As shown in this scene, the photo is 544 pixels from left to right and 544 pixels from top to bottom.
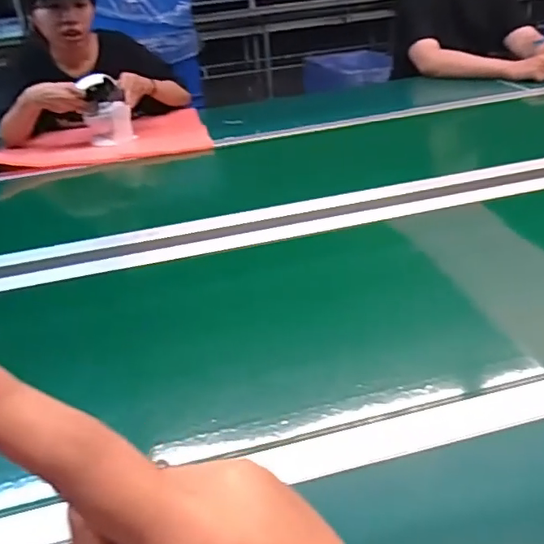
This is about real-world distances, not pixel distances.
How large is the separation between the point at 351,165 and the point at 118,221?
830mm

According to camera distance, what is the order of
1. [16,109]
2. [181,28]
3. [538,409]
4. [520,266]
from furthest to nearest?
[181,28] > [16,109] > [520,266] > [538,409]

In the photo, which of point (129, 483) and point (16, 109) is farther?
point (16, 109)

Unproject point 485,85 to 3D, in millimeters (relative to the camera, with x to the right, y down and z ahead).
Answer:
(648, -564, 1603)

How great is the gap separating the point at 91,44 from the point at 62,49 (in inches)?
3.46

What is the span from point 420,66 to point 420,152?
0.27 metres

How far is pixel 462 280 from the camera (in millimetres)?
833

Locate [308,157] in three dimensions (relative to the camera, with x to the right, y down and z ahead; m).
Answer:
(0.128, -0.397, 1.841)

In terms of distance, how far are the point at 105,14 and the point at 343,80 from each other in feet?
3.78

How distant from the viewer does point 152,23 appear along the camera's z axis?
224.3 cm

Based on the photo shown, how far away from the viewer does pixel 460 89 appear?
1669 millimetres

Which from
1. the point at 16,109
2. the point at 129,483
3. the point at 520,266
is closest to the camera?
the point at 129,483

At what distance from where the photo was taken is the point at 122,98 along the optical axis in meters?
1.33

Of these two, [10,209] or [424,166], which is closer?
[10,209]

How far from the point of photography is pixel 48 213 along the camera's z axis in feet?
4.46

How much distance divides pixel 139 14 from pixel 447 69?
1333mm

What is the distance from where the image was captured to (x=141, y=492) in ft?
0.42

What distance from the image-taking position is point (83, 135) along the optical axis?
4.411 ft

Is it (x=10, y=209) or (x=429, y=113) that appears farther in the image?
(x=429, y=113)

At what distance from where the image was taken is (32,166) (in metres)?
1.26

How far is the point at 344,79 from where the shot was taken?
2.66 m

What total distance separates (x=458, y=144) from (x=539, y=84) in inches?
11.84

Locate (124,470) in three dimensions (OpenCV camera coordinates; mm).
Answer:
(-36, 48, 128)
